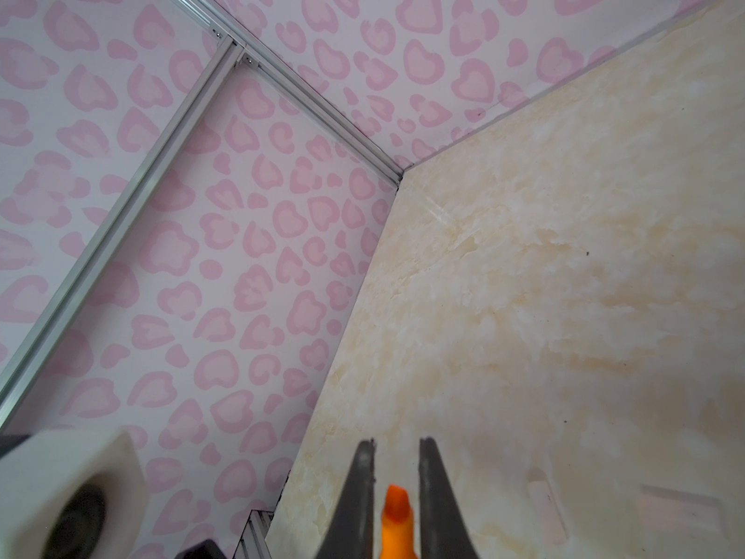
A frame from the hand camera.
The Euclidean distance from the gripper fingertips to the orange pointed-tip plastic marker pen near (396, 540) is 0.02 metres.
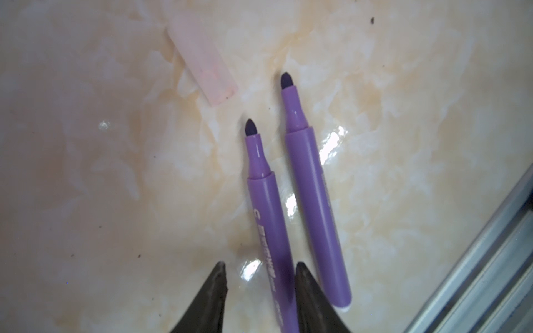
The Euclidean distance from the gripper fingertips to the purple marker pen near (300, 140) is 0.07 metres.
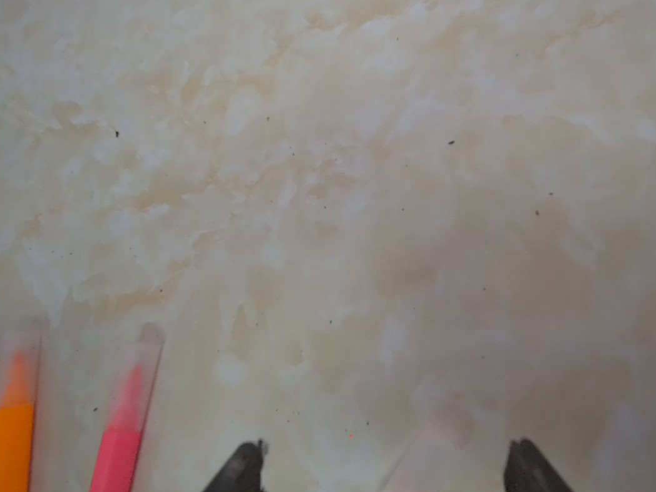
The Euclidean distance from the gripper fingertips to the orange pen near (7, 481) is 0.21 metres.
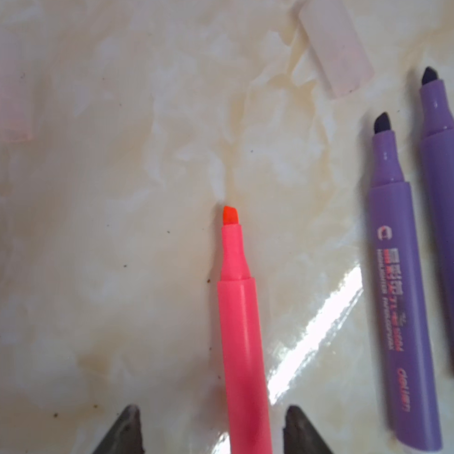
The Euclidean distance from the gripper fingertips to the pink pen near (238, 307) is 0.04 metres.
